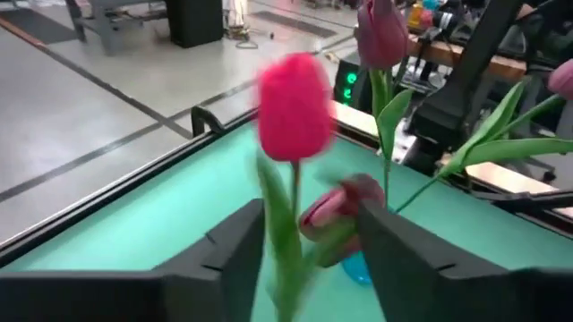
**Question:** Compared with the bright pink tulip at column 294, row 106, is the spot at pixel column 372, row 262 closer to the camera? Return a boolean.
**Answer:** True

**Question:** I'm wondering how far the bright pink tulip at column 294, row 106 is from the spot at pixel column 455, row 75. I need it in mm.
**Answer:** 436 millimetres.

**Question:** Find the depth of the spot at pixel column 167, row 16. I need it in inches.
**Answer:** 130.8 inches.

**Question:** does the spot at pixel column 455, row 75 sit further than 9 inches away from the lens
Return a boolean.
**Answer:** True

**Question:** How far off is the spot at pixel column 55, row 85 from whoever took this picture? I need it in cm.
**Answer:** 240.5 centimetres.

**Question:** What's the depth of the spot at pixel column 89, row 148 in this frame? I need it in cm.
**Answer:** 183.5 centimetres.

